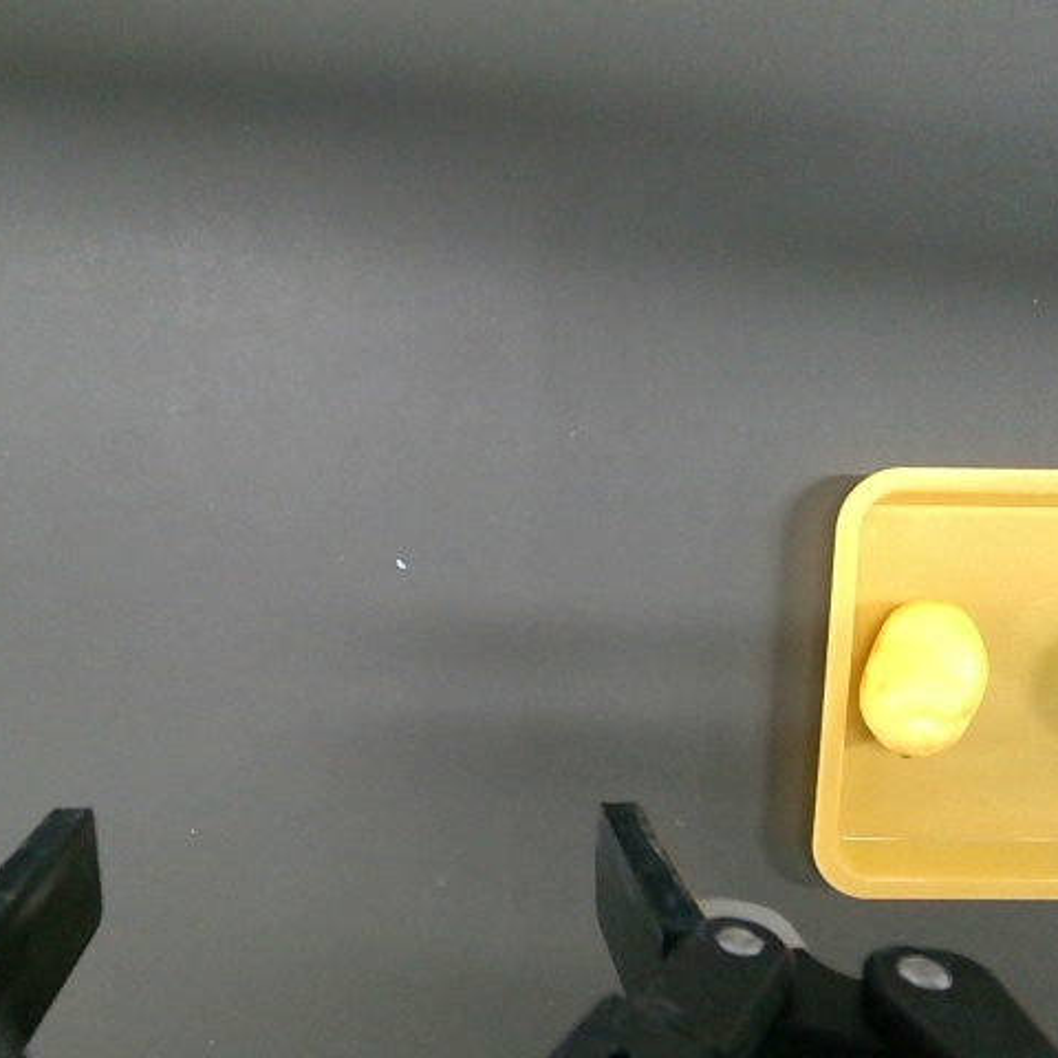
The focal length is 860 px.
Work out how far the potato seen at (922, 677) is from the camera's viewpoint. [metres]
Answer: Approximately 0.483 metres.
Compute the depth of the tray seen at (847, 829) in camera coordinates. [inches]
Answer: Approximately 21.3 inches.
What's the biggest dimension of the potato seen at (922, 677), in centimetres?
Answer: Approximately 9.4 centimetres.
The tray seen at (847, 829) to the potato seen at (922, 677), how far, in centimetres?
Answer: Approximately 12.1 centimetres.
